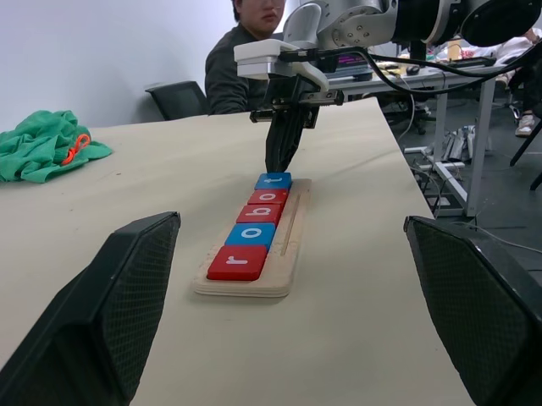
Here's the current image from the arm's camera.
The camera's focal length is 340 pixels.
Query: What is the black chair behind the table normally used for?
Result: It is normally used for sitting on.
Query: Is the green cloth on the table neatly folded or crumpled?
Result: The green cloth is crumpled in a heap.
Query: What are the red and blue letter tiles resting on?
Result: A light wooden board
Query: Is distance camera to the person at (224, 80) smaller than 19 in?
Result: no
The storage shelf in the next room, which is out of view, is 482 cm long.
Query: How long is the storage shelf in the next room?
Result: The storage shelf is 482 cm long.
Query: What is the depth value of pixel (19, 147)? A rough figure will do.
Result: 20 in
